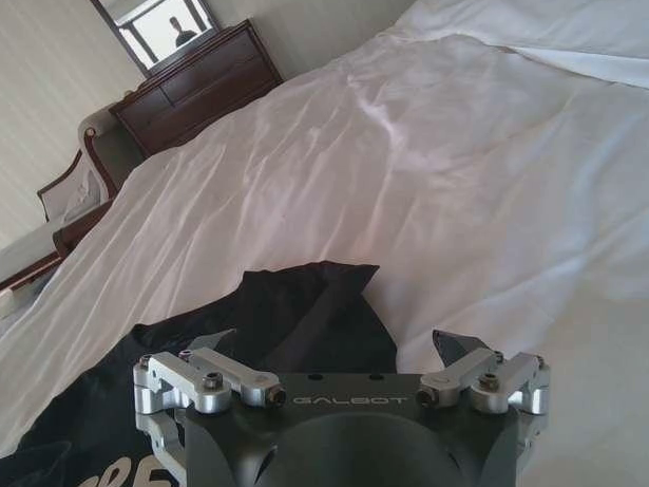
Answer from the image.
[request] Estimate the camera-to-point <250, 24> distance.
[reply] The camera is 271 centimeters from point <250, 24>.
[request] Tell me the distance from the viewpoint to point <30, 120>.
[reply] Its depth is about 327 centimeters.
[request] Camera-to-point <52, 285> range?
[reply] Maybe 87 centimeters.
